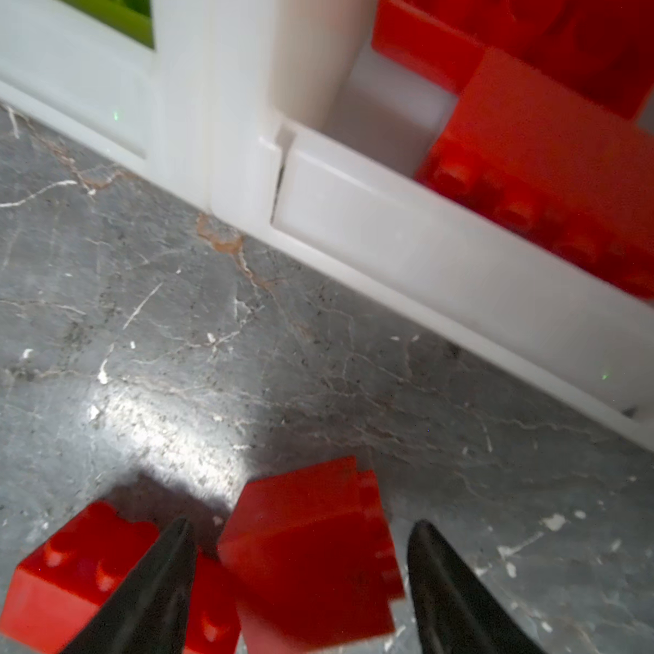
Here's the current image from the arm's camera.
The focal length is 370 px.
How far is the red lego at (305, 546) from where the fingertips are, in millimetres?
That's about 4 mm.
